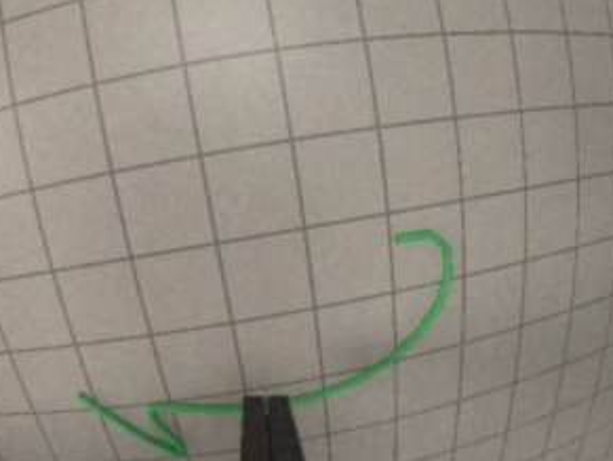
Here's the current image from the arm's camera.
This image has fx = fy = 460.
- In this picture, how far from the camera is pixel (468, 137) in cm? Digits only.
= 19
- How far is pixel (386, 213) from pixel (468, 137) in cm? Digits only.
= 5
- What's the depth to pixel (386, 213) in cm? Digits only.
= 19
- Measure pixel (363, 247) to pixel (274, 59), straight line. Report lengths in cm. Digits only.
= 9
